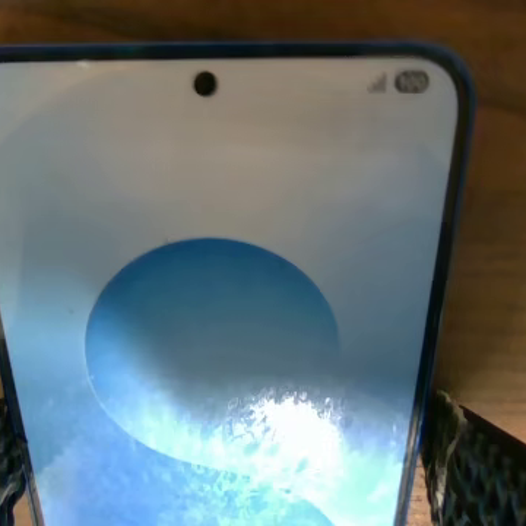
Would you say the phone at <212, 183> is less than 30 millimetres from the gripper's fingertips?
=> no
